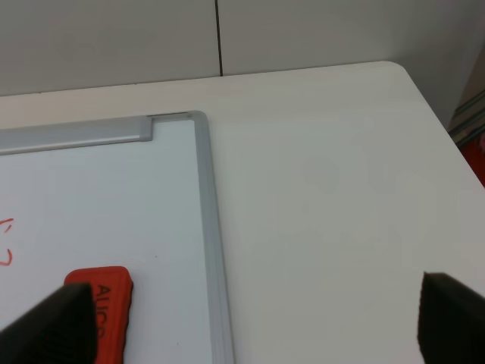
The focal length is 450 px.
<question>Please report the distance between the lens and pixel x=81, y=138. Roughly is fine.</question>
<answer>~59cm.</answer>
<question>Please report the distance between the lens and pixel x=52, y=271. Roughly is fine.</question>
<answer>~45cm.</answer>
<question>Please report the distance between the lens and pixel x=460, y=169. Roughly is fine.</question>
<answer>~52cm.</answer>
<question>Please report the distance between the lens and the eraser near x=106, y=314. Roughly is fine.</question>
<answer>~39cm.</answer>
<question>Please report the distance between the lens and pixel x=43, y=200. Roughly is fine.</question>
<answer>~52cm.</answer>
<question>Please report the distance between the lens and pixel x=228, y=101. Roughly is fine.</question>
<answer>~64cm.</answer>
